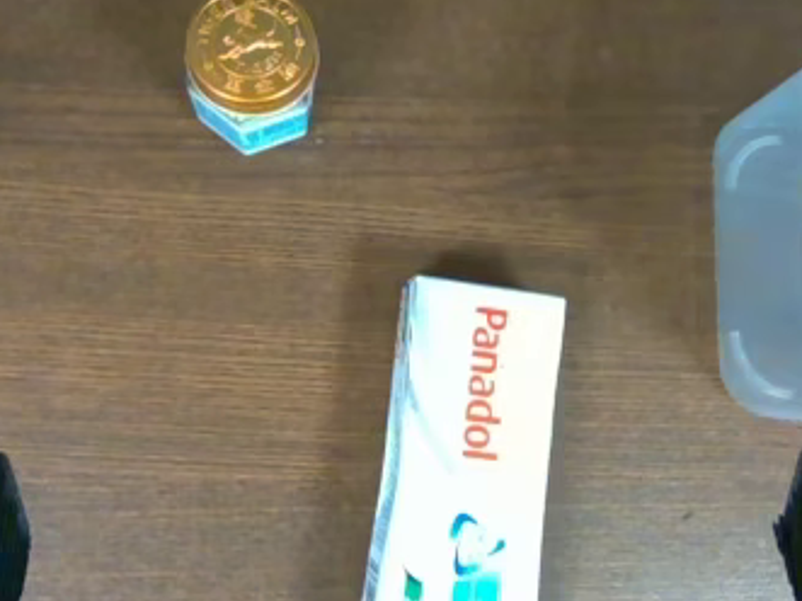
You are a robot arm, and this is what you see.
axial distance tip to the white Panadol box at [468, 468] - 109 millimetres
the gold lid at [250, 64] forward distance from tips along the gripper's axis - 163 millimetres
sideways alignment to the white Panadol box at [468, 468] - Right 17 millimetres
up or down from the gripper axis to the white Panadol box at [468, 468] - Down
